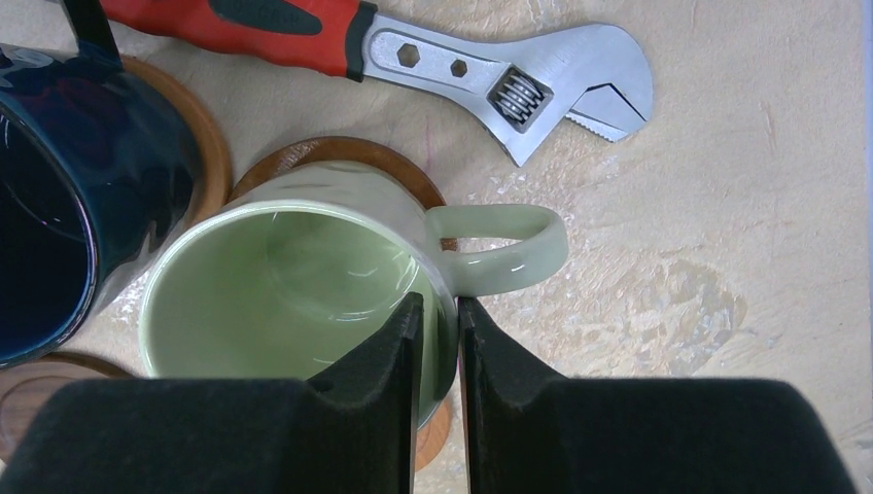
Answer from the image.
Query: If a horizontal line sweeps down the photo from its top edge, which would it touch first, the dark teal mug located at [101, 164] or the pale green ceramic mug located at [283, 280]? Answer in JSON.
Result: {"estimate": "the dark teal mug"}
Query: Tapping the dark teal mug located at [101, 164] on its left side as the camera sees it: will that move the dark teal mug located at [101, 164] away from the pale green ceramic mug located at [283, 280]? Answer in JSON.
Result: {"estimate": "no"}
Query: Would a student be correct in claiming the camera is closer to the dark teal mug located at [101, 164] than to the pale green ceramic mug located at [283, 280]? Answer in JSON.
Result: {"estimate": "yes"}
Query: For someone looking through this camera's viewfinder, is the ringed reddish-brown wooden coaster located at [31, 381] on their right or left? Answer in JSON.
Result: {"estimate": "left"}
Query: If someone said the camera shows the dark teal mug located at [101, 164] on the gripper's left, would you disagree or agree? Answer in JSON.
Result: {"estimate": "agree"}
